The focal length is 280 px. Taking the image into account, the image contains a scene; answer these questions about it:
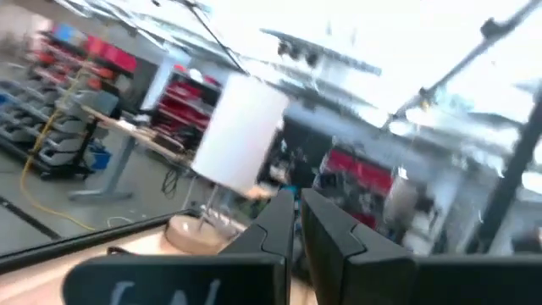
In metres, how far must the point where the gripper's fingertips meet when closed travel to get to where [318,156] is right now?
4.24

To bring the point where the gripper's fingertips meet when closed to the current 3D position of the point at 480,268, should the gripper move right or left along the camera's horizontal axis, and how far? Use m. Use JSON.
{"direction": "right", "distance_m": 0.017}

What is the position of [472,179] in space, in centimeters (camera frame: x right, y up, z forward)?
(280.7, -34.1, 381.3)

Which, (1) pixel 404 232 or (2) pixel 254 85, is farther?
(1) pixel 404 232

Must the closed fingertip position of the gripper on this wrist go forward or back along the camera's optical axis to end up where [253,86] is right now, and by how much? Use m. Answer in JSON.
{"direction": "forward", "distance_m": 0.498}

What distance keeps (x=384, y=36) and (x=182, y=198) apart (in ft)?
10.48

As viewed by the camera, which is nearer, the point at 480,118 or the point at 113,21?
the point at 480,118

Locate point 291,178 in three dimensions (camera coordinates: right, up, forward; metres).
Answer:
(0.287, -0.364, 4.278)

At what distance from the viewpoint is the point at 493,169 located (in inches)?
149.66

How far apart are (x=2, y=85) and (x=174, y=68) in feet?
8.03

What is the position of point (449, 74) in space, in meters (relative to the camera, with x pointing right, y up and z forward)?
(1.714, 0.778, 2.643)

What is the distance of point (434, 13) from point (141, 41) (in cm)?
452.3

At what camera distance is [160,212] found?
283.2 centimetres

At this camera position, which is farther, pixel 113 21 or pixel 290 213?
pixel 113 21

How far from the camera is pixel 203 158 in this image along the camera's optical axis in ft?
2.04

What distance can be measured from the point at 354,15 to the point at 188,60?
2920 millimetres

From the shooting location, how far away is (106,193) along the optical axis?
259.6 cm

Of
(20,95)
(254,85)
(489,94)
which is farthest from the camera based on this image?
(489,94)

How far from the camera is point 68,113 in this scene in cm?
242.6

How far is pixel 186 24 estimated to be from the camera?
14.880 feet

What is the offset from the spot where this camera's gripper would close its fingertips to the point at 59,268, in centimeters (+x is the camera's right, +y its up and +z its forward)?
(-32.3, -14.7, 28.8)

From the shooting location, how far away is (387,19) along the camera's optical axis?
3079 millimetres

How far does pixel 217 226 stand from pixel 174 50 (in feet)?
15.99

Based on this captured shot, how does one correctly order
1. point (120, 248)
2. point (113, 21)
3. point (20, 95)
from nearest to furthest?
point (120, 248), point (20, 95), point (113, 21)

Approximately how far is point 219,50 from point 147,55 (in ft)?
4.23

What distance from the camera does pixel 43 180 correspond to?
2378 millimetres

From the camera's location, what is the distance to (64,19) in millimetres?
4357
